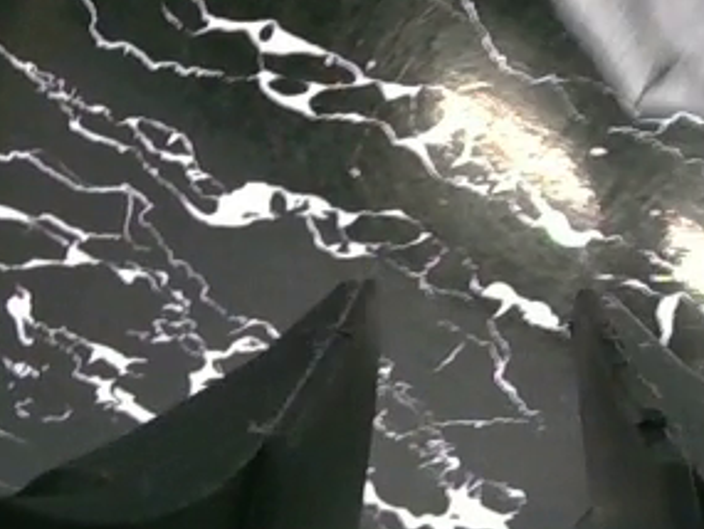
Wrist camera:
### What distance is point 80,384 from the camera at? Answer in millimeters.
403 millimeters

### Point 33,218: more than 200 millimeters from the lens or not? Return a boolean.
True

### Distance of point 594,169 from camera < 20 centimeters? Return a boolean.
False

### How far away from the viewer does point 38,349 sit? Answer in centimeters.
40.1 centimeters

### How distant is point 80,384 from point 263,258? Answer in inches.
3.8 inches

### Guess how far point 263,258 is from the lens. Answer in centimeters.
36.6 centimeters

